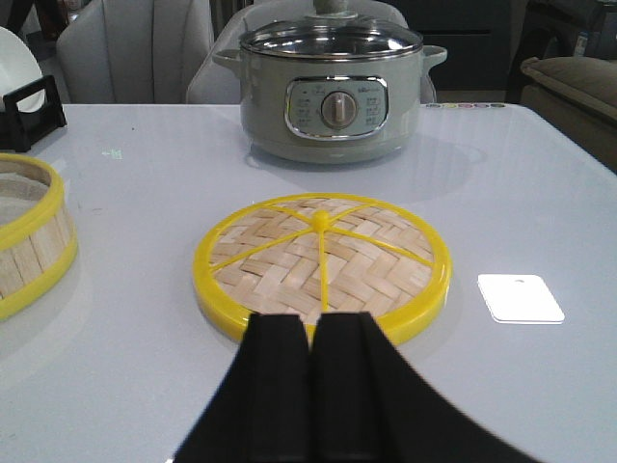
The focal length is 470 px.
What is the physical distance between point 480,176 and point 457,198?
75mm

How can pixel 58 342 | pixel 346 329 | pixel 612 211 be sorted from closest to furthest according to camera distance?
pixel 346 329 < pixel 58 342 < pixel 612 211

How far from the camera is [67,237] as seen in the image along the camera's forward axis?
431 millimetres

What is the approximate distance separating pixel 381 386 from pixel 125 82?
1.63 meters

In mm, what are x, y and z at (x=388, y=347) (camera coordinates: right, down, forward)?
(17, 26, 97)

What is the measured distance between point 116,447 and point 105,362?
7.1 cm

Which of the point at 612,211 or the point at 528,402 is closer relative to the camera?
the point at 528,402

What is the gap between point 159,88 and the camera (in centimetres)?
149.8

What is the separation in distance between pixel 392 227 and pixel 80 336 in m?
0.27

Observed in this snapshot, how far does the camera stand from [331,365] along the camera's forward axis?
0.308 feet

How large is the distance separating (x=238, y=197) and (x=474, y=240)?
0.854 feet

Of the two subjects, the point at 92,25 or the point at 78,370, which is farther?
the point at 92,25

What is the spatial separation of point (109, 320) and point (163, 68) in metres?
1.28

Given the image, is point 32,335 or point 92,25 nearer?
point 32,335

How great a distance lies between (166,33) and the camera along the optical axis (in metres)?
1.47

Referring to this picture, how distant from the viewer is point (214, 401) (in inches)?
3.26

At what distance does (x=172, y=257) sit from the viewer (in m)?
0.44

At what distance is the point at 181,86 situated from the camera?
1.46 metres

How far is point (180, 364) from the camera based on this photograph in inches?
12.99

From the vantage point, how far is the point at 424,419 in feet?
0.24

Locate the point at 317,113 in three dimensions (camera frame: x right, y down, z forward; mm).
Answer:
(14, -123, 548)

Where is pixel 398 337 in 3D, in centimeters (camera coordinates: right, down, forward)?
(6.6, 8.3, 33.9)

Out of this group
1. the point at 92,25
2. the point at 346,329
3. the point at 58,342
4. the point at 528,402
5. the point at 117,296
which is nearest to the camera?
the point at 346,329
